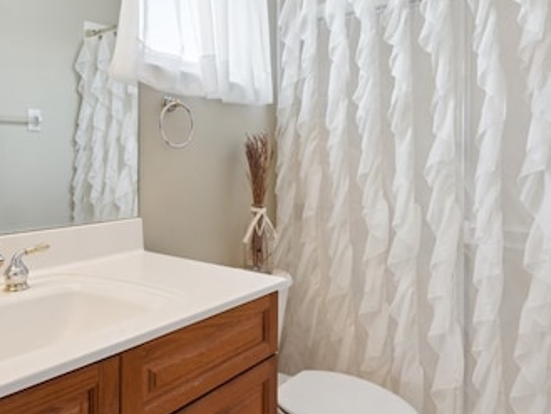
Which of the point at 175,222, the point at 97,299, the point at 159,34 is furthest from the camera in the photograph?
the point at 175,222

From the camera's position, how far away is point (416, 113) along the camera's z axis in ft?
5.77

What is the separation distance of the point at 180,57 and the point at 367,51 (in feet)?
2.41

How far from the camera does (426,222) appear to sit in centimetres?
179

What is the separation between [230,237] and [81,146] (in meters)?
0.69

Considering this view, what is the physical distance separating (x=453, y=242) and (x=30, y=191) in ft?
4.30

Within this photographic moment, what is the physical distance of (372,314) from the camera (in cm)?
182

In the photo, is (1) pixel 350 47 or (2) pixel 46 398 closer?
(2) pixel 46 398

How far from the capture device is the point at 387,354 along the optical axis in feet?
6.01

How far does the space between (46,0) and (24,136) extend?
1.17 ft

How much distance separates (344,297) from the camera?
1.87 m

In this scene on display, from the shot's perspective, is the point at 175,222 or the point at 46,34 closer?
the point at 46,34

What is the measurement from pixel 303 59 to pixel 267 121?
0.29 metres

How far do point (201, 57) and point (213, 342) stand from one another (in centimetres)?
85

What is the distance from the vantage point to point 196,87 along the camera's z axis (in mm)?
1405

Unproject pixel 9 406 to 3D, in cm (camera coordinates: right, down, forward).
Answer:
(-36, 27, 63)

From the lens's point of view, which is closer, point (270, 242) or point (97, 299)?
point (97, 299)

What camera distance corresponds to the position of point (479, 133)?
5.20 ft

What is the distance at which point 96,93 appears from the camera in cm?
128

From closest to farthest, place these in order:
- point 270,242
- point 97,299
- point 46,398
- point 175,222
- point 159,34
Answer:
1. point 46,398
2. point 97,299
3. point 159,34
4. point 175,222
5. point 270,242

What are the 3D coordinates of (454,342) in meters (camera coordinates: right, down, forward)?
(0.61, 0.46, 1.67)

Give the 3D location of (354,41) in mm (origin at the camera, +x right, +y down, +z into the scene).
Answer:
(301, -649, 1819)

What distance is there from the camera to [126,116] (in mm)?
1370
